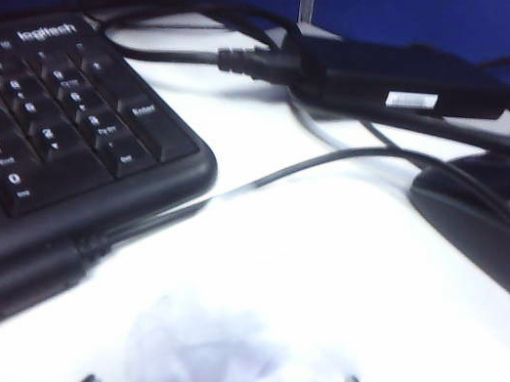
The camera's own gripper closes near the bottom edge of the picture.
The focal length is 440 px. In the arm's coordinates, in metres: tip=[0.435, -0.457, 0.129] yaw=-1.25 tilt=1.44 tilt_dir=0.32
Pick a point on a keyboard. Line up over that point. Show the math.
Keyboard: at (63, 148)
Where the gripper would land: below the image
Error right in the image: about -0.071 m
Error up in the image: about 0.100 m
Image right, in the arm's axes = (cos(yaw), sin(yaw)) = (cos(-1.25), sin(-1.25)) = (0.315, -0.949)
Image up, in the arm's axes = (-sin(yaw), cos(yaw)) = (0.949, 0.315)
Move = error right * image right + error up * image up = -0.071 * (0.315, -0.949) + 0.100 * (0.949, 0.315) = (0.073, 0.099) m
Goal = tip + move = (0.435, -0.457) + (0.073, 0.099) = (0.508, -0.358) m
Distance to move = sqrt(0.073^2 + 0.099^2) = 0.123 m
Lined up before the move (within 0.02 m)? 0.123 >= 0.02, so no
